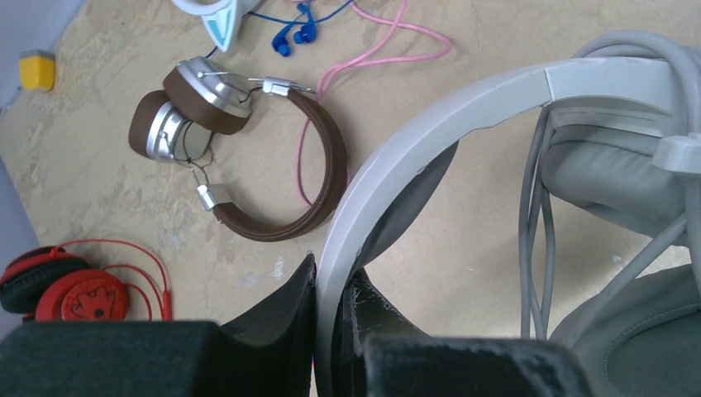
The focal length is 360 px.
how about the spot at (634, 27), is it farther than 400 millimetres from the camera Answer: nope
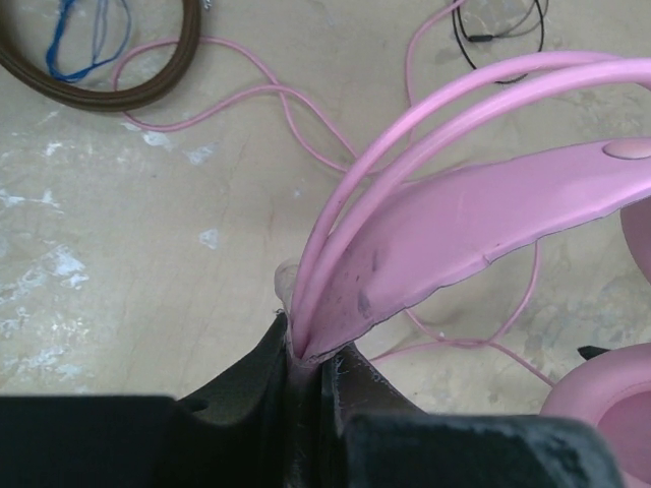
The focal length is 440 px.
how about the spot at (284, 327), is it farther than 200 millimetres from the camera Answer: nope
